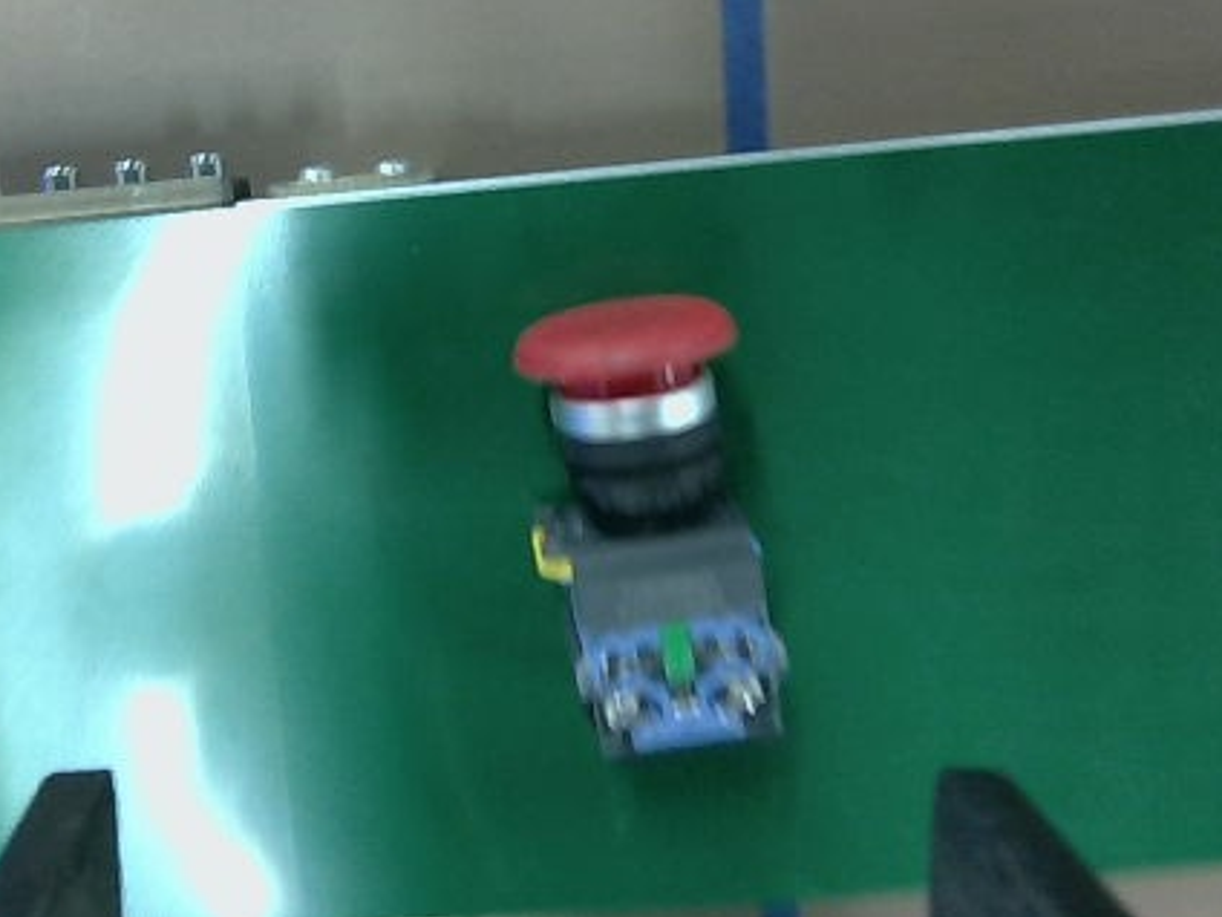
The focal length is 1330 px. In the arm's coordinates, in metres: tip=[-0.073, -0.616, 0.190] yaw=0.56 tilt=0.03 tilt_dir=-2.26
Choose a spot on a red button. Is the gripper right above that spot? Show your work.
Red button: at (621, 347)
Going straight down, the gripper lands at: (509, 546)
Gap right in the image ≈ 0.019 m
Gap up in the image ≈ 0.042 m
Image right, in the arm's axes = (cos(yaw), sin(yaw)) = (cos(0.56), sin(0.56)) = (0.847, 0.531)
Image up, in the arm's axes = (-sin(yaw), cos(yaw)) = (-0.531, 0.847)
Move = gap right × image right + gap up × image up = 0.019 × (0.847, 0.531) + 0.042 × (-0.531, 0.847) = (-0.006, 0.046) m
New position = tip + move = (-0.073, -0.616) + (-0.006, 0.046) = (-0.079, -0.570) m
Length of the move = √((-0.006)² + 0.046²) = 0.046 m
Lined up (within 0.02 m)? 0.046 ≥ 0.02, so no
